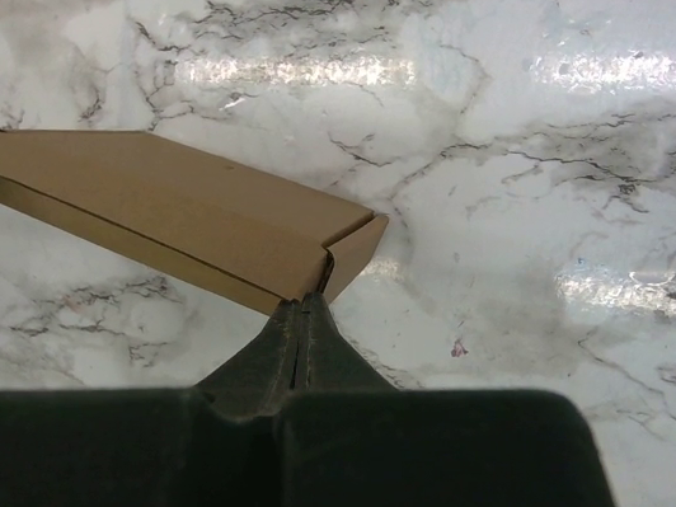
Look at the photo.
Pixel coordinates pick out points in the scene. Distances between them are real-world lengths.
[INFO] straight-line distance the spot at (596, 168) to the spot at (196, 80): 7.1 inches
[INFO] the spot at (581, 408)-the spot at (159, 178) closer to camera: The spot at (159, 178)
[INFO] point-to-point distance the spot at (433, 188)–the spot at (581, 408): 4.5 inches
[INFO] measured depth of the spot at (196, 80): 9.2 inches
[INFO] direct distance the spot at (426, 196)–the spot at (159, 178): 4.3 inches
